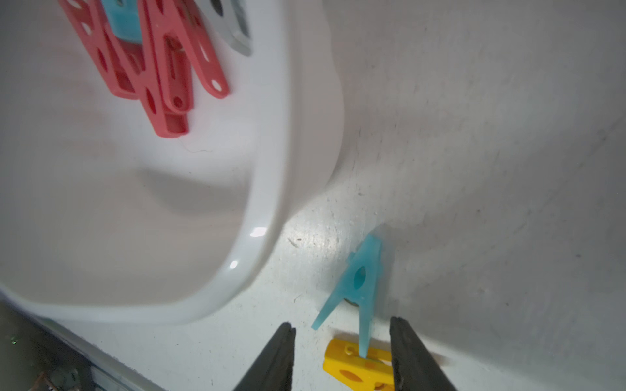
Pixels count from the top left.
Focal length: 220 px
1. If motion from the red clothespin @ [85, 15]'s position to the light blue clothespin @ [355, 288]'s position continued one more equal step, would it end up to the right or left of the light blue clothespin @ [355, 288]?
Right
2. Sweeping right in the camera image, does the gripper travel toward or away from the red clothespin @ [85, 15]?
Away from
